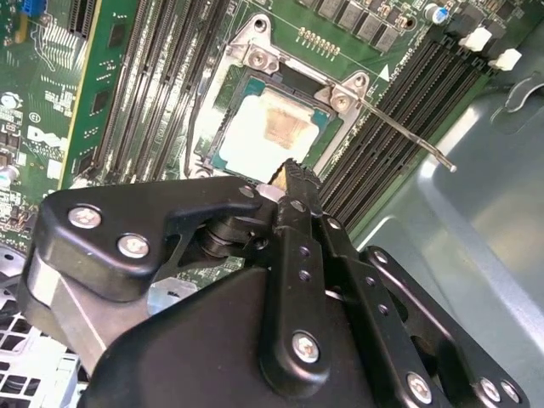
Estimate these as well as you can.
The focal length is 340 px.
The cpu near (268, 128) is less than 30 centimetres from camera, true? Answer: yes
Which of point (274, 49) and point (291, 145) is at the front, depth-wise? Tell me briefly. Answer: Of point (274, 49) and point (291, 145), the camera is closer to point (274, 49).
What's nearer the camera in this picture, point (144, 223) or point (399, 307)? Tell me briefly. Answer: Comparing point (144, 223) with point (399, 307), the nearer to the camera is point (144, 223).
